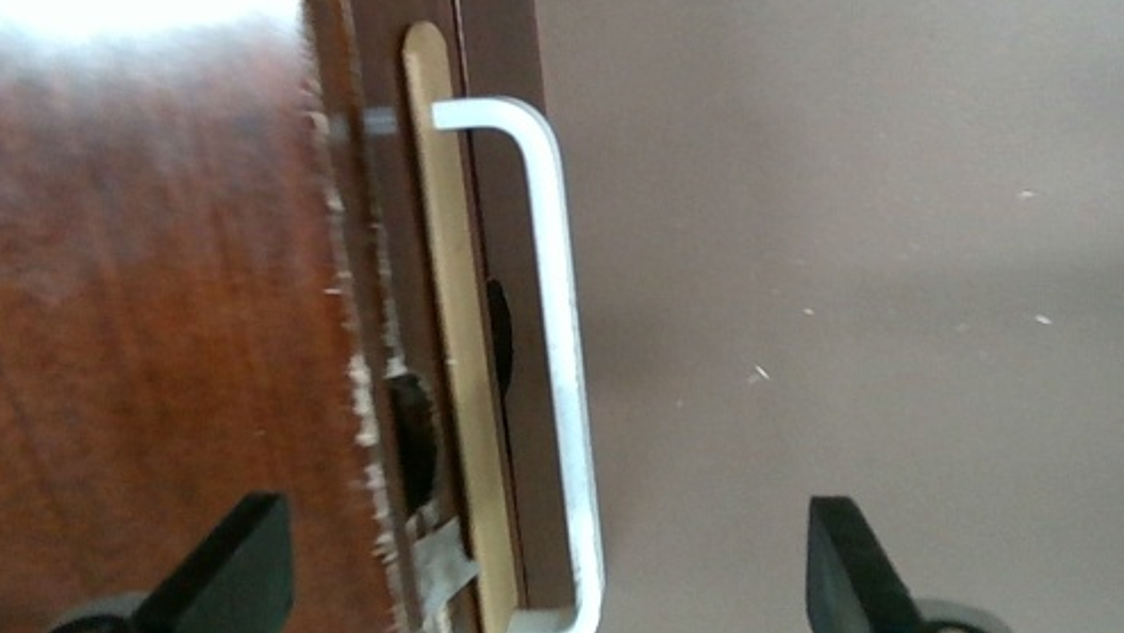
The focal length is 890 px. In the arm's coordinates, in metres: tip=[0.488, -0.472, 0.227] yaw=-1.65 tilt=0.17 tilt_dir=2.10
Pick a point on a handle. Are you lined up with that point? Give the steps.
Handle: pixel (558, 354)
Where the gripper would land: (655, 248)
Offset right in the picture ≈ -0.013 m
Offset up in the picture ≈ 0.008 m, ignoring height (the point only appears below the landing spot because of the viewpoint)
Picture right, in the arm's axes = (cos(yaw), sin(yaw)) = (cos(-1.65), sin(-1.65)) = (-0.079, -0.997)
Picture up, in the arm's axes = (-sin(yaw), cos(yaw)) = (0.997, -0.079)
Move = offset right × picture right + offset up × picture up = -0.013 × (-0.079, -0.997) + 0.008 × (0.997, -0.079) = (0.009, 0.012) m
Goal = tip + move = (0.488, -0.472) + (0.009, 0.012) = (0.497, -0.460) m
Distance to move = √(0.009² + 0.012²) = 0.015 m
Lined up (within 0.02 m)? 0.015 < 0.02, so yes
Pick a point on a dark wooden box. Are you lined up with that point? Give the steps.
Dark wooden box: pixel (94, 224)
Where the gripper would land: (655, 248)
Offset right in the picture ≈ -0.105 m
Offset up in the picture ≈ 0.054 m
Picture right, in the arm's axes = (cos(yaw), sin(yaw)) = (cos(-1.65), sin(-1.65)) = (-0.079, -0.997)
Picture up, in the arm's axes = (-sin(yaw), cos(yaw)) = (0.997, -0.079)
Move = offset right × picture right + offset up × picture up = -0.105 × (-0.079, -0.997) + 0.054 × (0.997, -0.079) = (0.062, 0.100) m
Goal = tip + move = (0.488, -0.472) + (0.062, 0.100) = (0.550, -0.372) m
Distance to move = √(0.062² + 0.100²) = 0.118 m
Lined up (within 0.02 m)? 0.118 ≥ 0.02, so no
